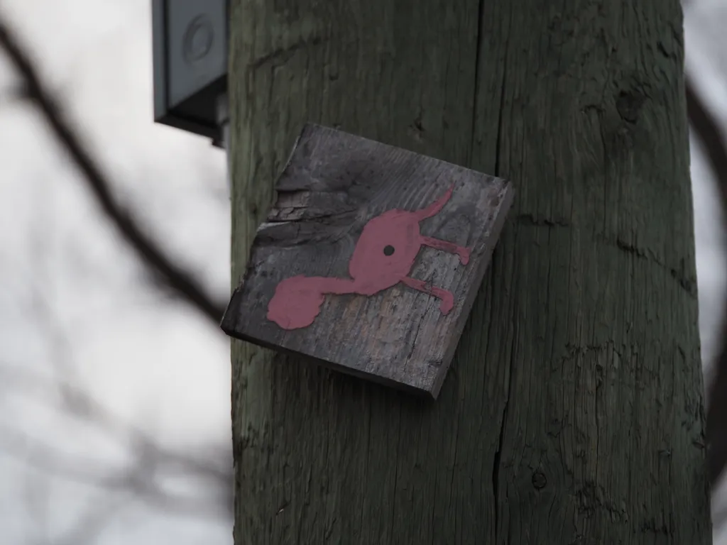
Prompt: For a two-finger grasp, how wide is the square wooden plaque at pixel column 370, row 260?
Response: Close to 151 millimetres.

